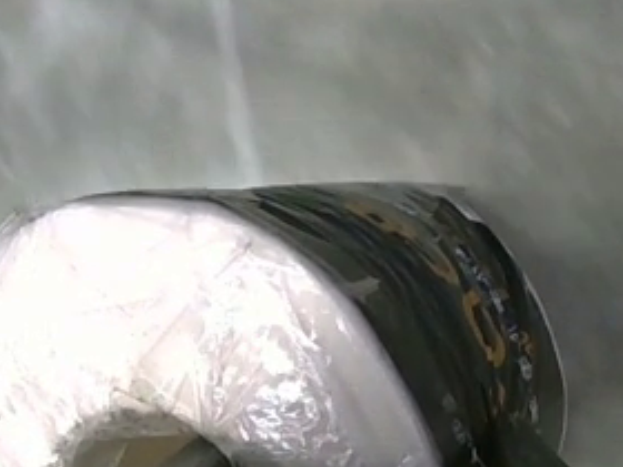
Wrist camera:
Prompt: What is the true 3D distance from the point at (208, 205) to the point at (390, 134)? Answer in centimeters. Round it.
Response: 11cm

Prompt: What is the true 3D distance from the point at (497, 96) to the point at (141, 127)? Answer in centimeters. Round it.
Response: 10cm

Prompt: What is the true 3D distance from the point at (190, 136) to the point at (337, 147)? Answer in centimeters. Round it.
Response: 4cm

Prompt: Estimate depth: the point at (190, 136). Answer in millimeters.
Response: 243mm

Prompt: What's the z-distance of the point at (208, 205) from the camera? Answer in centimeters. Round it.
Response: 13cm

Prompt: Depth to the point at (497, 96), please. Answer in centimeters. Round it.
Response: 22cm

